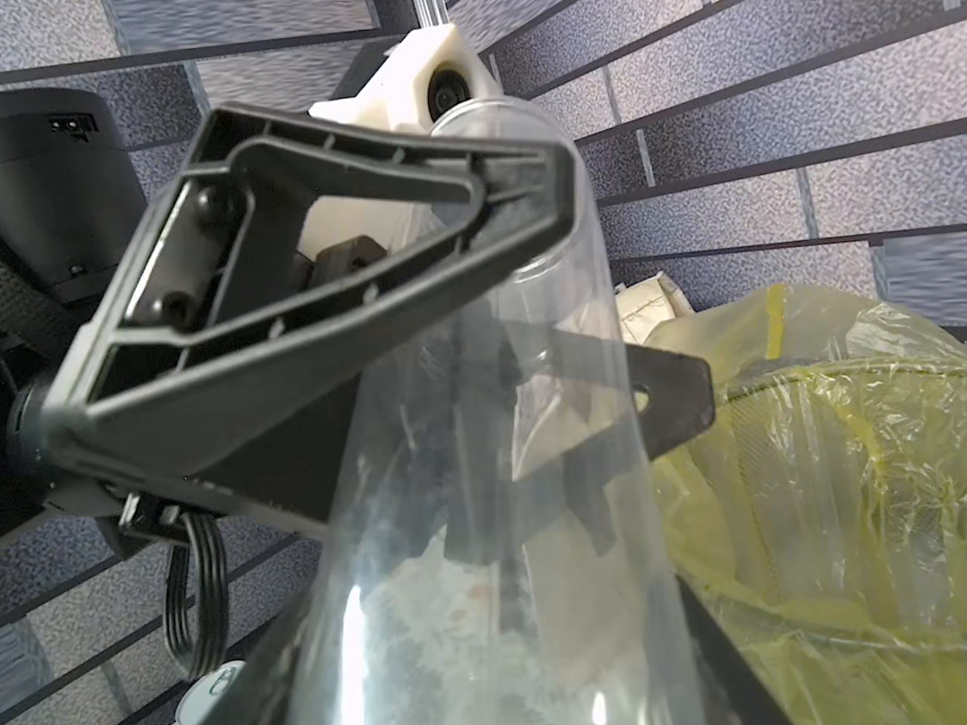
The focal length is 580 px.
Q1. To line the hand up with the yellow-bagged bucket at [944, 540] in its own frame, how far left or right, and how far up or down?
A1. In the end effector's frame, pointing the fingers straight at the yellow-bagged bucket at [944, 540] calls for a shift of 0.273 m right and 0.196 m down.

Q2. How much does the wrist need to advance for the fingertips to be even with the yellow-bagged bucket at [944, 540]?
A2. Looks like 0.184 m.

